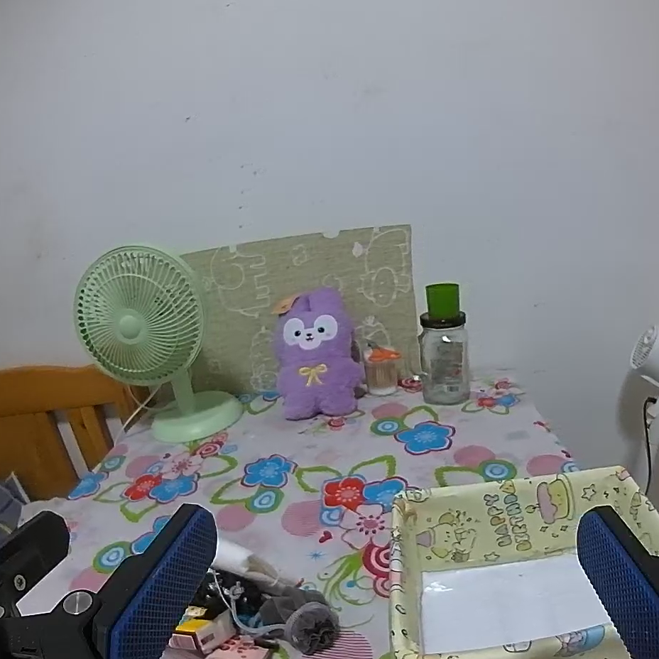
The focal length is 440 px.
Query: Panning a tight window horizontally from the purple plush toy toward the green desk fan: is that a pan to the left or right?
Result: left
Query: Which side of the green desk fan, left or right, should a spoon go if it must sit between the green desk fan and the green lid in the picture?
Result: right
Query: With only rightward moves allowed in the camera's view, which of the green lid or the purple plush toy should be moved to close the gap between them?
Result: the purple plush toy
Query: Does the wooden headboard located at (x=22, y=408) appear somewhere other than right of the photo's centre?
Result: yes
